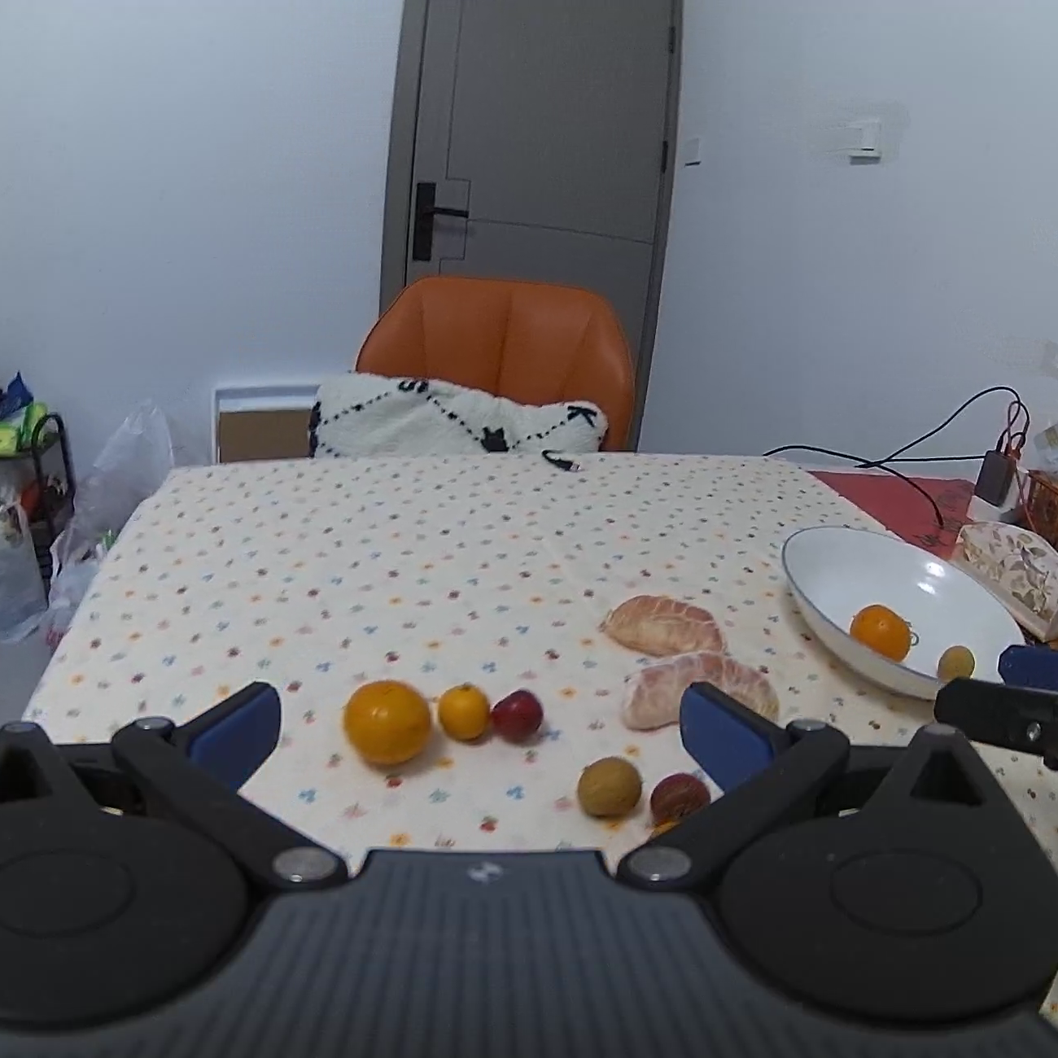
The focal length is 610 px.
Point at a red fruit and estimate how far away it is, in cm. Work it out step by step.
Location: (519, 714)
Edges: (499, 735), (536, 697)
Span in pixels = sqrt((536 - 499)**2 + (735 - 697)**2) = 53 px
True span ~ 2.5 cm
Depth = focal length * true span / span in pixels = 610 * 2.5 / 53 = 28.8 cm
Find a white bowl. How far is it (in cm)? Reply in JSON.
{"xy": [840, 570], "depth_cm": 41.9}
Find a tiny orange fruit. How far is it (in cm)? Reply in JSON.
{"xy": [876, 626], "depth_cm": 31.4}
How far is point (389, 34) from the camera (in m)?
1.253
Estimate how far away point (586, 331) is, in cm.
99.1
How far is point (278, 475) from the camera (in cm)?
53.9
